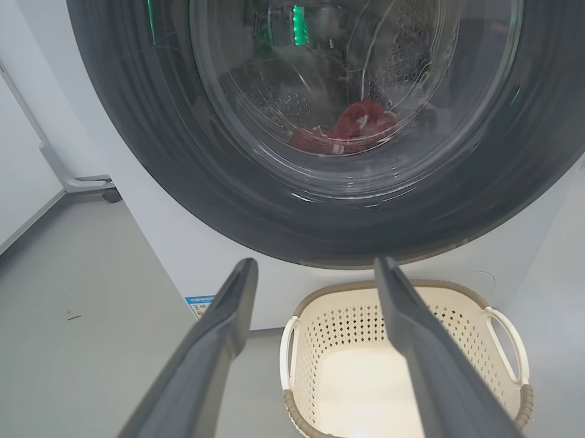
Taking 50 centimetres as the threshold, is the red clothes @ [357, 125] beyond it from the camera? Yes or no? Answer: No.
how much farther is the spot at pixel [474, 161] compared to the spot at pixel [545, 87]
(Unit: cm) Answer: About 5.4 centimetres.
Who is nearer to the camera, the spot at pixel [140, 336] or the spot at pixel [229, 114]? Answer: The spot at pixel [229, 114].
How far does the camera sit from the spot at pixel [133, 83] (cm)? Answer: About 26.0 centimetres.
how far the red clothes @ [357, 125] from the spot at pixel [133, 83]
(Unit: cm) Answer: About 23.6 centimetres.
